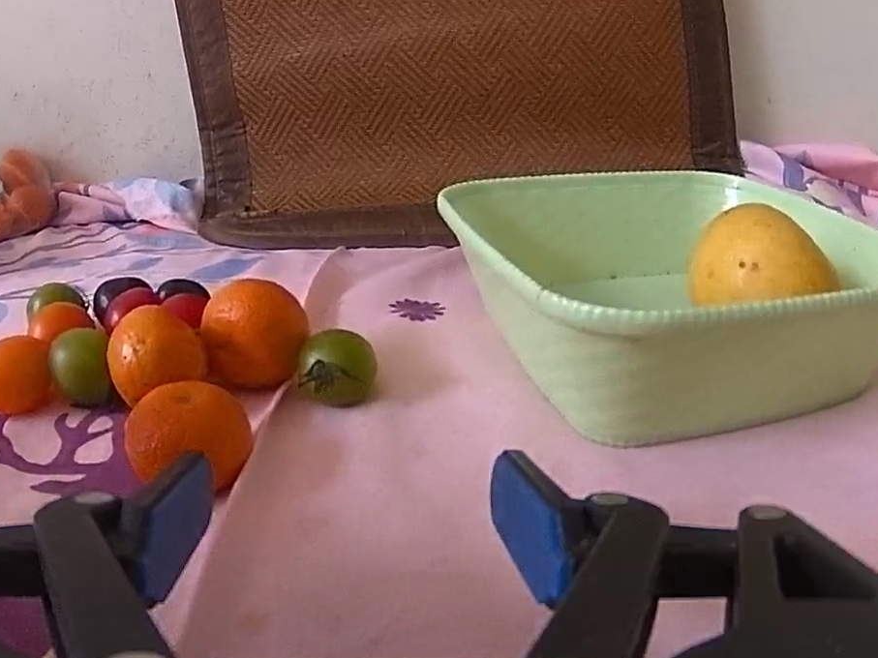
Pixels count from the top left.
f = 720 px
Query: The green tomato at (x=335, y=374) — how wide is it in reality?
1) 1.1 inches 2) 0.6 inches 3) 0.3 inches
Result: 1)
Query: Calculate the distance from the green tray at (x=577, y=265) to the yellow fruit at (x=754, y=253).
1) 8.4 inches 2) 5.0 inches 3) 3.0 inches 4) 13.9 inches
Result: 2)
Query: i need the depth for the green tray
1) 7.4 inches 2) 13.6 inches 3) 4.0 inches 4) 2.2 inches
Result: 2)
